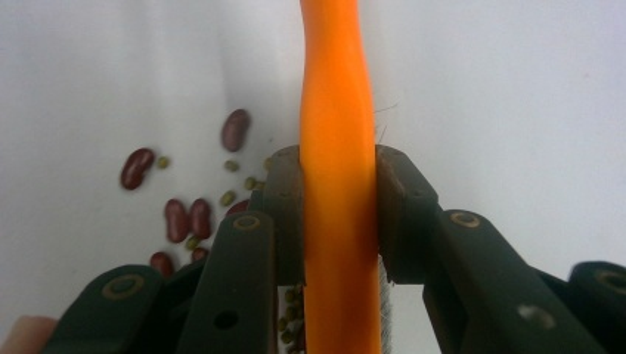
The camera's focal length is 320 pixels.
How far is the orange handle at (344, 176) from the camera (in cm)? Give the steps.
Physical span ≈ 1.7 cm
Edge pixels: (305, 178), (374, 175)
Apparent span = √((374 - 305)² + (178 - 175)²) = 69 px
Distance from the camera = focal length · physical span / apparent span = 320 · 1.7 / 69 = 7.9 cm
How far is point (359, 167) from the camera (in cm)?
7.8
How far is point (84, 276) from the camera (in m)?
0.115
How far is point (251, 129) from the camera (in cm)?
13.7
